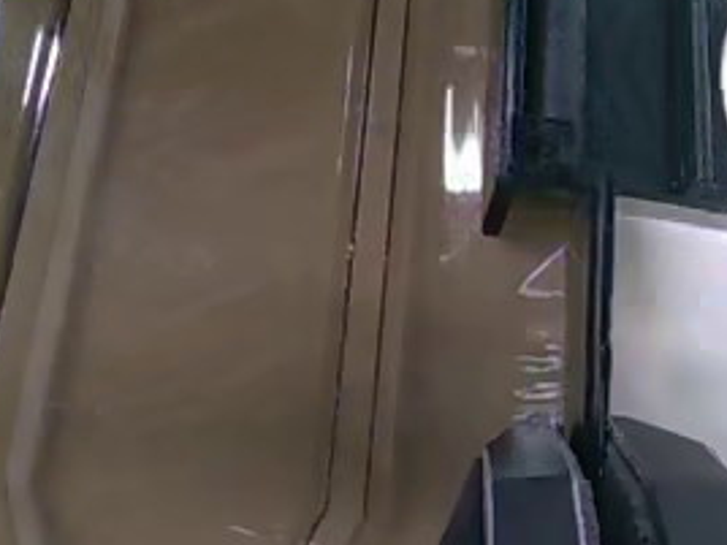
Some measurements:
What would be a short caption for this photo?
Glossy brown panel beside dark gripper

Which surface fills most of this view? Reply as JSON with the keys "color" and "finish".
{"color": "brown", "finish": "glossy"}

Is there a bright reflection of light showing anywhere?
Yes, a bright white reflection shows near the top, right of center.

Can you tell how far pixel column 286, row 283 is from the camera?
The depth is 0.113 meters.

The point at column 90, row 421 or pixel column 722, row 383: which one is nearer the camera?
The point at column 90, row 421 sits closer.

